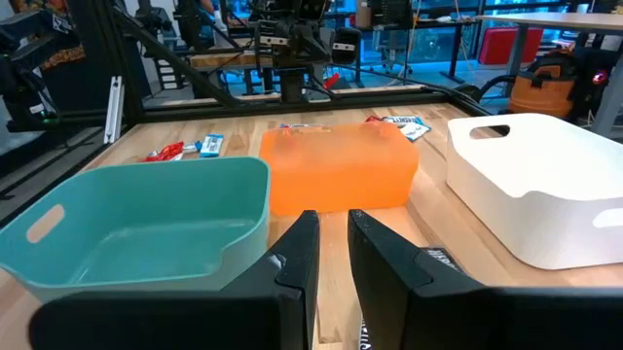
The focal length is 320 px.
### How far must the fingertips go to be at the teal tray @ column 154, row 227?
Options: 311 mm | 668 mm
311 mm

